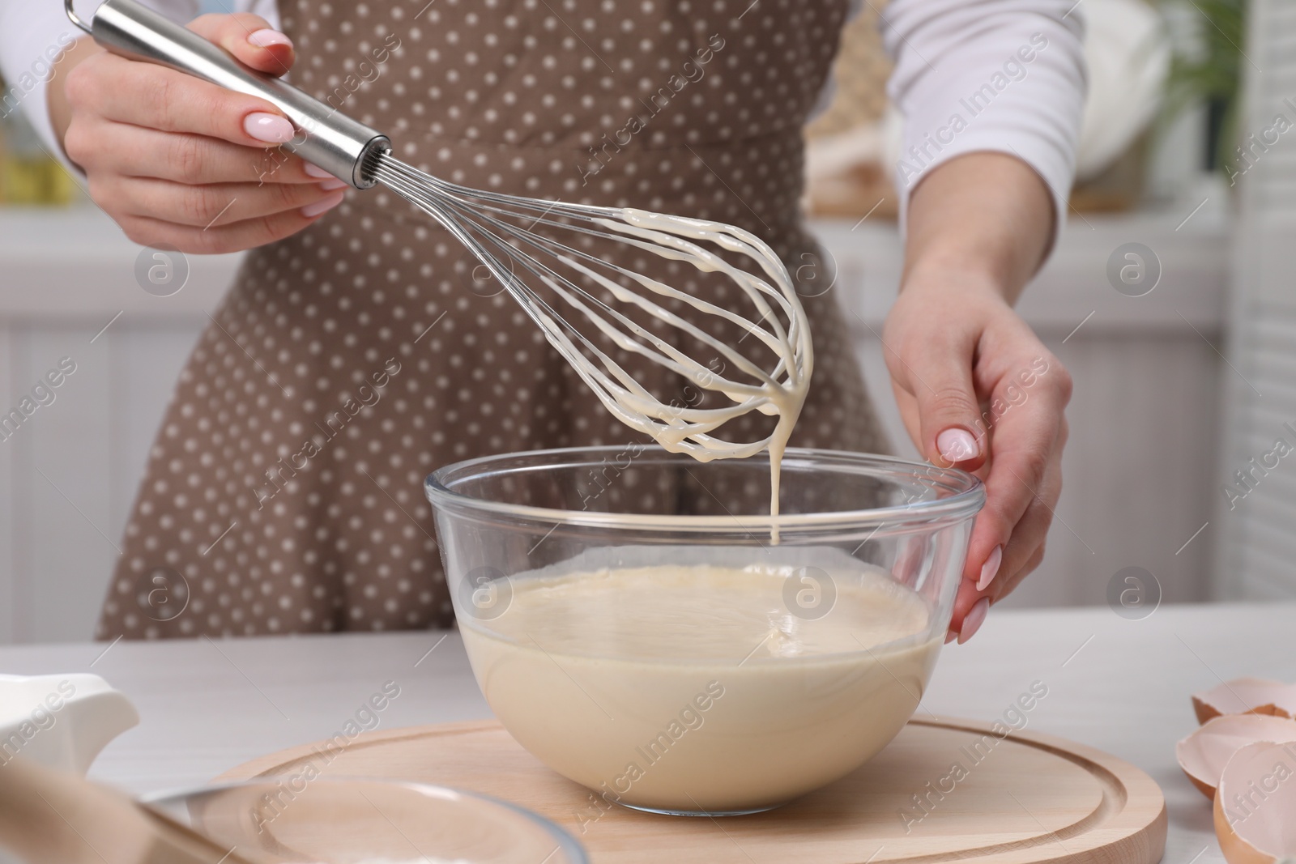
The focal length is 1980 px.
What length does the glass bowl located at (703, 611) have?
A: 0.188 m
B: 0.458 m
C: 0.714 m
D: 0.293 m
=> A: 0.188 m
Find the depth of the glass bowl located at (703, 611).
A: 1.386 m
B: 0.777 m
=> B: 0.777 m
